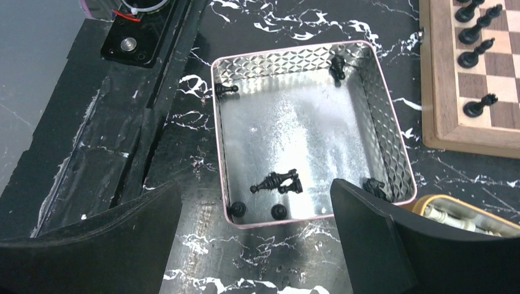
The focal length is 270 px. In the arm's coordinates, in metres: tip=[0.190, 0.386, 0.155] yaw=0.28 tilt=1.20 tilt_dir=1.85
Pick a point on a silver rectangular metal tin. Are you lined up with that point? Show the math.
Silver rectangular metal tin: at (300, 122)
Where the gripper would land if lowered straight down: (256, 208)
Gap right in the image ≈ 0.050 m
Gap up in the image ≈ 0.095 m
Image right, in the arm's axes = (cos(yaw), sin(yaw)) = (cos(0.28), sin(0.28)) = (0.961, 0.276)
Image up, in the arm's axes = (-sin(yaw), cos(yaw)) = (-0.276, 0.961)
Move = gap right · image right + gap up · image up = 0.050 · (0.961, 0.276) + 0.095 · (-0.276, 0.961) = (0.022, 0.105) m
New position = tip + move = (0.190, 0.386) + (0.022, 0.105) = (0.212, 0.491) m
Length of the move = √(0.022² + 0.105²) = 0.107 m
Lined up (within 0.02 m)? 0.107 ≥ 0.02, so no
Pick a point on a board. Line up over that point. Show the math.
Board: at (454, 85)
Where the gripper would land if lowered straight down: (256, 208)
Gap right in the image ≈ 0.215 m
Gap up in the image ≈ 0.126 m
Image right, in the arm's axes = (cos(yaw), sin(yaw)) = (cos(0.28), sin(0.28)) = (0.961, 0.276)
Image up, in the arm's axes = (-sin(yaw), cos(yaw)) = (-0.276, 0.961)
Move = gap right · image right + gap up · image up = 0.215 · (0.961, 0.276) + 0.126 · (-0.276, 0.961) = (0.172, 0.180) m
New position = tip + move = (0.190, 0.386) + (0.172, 0.180) = (0.362, 0.566) m
Length of the move = √(0.172² + 0.180²) = 0.249 m
Lined up before moving (within 0.02 m)? 0.249 ≥ 0.02, so no
